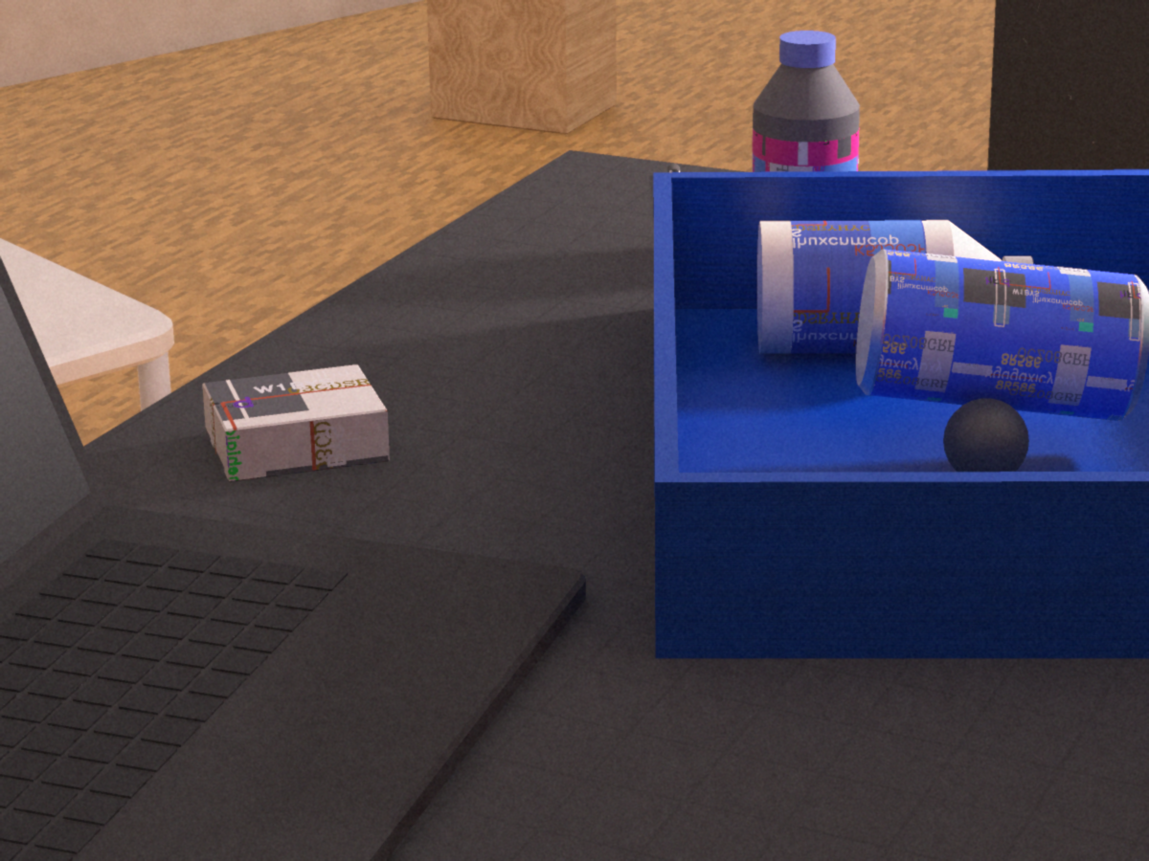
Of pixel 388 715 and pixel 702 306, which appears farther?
pixel 702 306

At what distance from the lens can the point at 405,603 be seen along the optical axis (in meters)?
1.05

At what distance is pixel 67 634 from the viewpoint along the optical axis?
103.1 cm

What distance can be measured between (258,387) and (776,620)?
1.052 ft

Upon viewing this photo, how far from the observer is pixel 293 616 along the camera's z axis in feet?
3.42

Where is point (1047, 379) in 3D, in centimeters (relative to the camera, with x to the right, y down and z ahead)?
(20.8, -2.3, 116.8)

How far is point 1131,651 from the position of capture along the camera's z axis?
3.371 ft

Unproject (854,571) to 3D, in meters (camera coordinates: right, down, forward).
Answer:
(0.107, 0.054, 1.018)

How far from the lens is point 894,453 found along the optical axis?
1211 millimetres

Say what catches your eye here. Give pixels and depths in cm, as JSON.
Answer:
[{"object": "can", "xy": [1002, 334], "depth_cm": 116.2}]

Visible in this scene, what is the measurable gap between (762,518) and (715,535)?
1.9 cm

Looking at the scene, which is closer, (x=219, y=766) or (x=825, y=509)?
(x=219, y=766)

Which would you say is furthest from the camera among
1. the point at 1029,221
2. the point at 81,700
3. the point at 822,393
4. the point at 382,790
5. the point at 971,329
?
the point at 1029,221

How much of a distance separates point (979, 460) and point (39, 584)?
1.329 ft

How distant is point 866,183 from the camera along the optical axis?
1.36 meters

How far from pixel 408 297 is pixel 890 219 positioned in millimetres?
261

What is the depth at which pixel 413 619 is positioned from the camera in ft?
3.42

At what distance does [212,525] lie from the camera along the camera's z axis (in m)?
1.13
